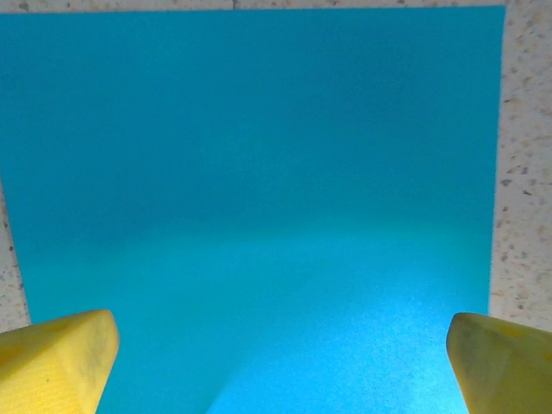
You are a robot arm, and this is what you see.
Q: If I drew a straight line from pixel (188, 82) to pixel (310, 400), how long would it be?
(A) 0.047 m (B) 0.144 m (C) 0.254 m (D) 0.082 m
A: B
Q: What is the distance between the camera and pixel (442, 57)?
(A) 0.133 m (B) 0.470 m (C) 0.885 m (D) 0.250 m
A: A
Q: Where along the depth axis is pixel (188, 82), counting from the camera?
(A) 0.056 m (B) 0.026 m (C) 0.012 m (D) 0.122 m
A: D
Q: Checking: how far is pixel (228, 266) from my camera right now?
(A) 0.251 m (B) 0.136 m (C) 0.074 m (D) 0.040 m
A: B
